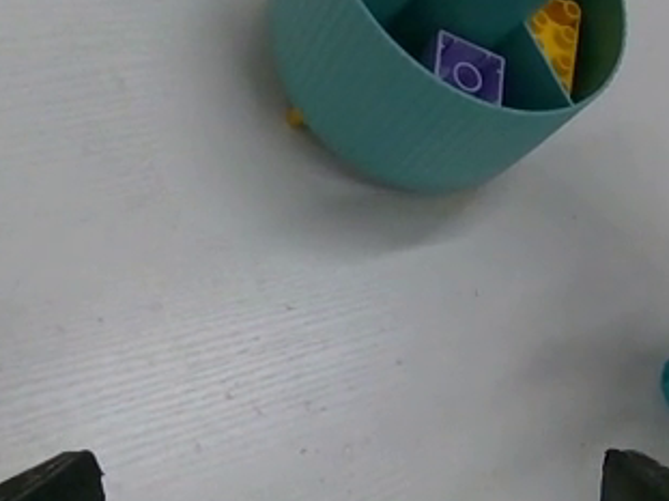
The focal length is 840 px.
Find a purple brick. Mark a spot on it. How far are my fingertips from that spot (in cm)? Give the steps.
Where the fingertips would meet: pixel (345, 469), depth ≈ 14.9 cm
Purple brick: pixel (470, 65), depth ≈ 34.8 cm
Ahead = object depth - fingertip depth = 34.8 - 14.9 = 19.9 cm
Right of the fingertips ≈ 4.4 cm
Down from the fingertips ≈ -14.6 cm
Distance = √(ahead² + right² + down²) = √(19.9² + 4.4² + (-14.6)²) = 25.1 cm
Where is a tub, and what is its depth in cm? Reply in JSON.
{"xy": [394, 87], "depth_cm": 32.7}
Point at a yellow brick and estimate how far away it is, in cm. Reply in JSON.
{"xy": [556, 39], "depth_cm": 38.7}
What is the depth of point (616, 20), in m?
0.38
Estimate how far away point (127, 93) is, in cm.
36.5
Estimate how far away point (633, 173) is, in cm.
49.5
